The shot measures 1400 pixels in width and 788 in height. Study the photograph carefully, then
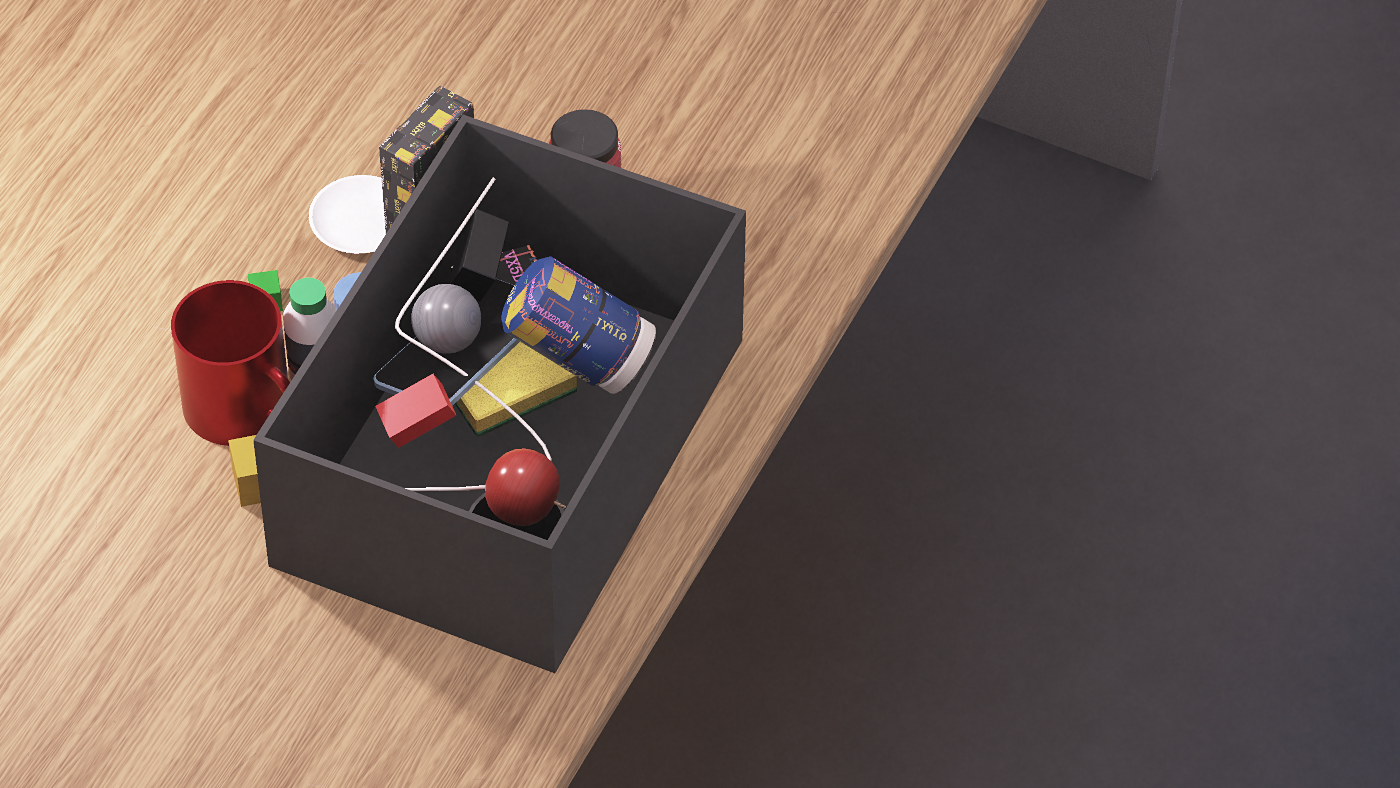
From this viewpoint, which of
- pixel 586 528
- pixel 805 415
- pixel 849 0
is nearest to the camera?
pixel 586 528

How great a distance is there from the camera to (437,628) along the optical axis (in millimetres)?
3390

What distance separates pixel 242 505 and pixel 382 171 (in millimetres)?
307

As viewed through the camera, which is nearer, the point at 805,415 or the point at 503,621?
the point at 503,621

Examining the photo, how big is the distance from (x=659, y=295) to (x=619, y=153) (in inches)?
5.07

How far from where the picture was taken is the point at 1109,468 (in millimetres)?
4347

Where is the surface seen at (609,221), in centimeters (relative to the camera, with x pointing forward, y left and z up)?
(352.6, 7.7, 14.6)

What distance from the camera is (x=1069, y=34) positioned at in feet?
14.712

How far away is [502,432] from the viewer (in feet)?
11.530

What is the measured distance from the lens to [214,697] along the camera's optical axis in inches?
131.82

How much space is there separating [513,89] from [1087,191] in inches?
40.03

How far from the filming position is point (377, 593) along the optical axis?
11.119ft

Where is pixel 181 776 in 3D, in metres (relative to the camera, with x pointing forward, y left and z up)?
(3.301, 0.410, -0.303)

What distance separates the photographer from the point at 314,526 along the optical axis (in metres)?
3.353

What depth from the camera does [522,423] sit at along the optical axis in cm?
340.4

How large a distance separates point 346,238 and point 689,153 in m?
0.318

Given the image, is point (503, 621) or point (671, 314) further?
point (671, 314)
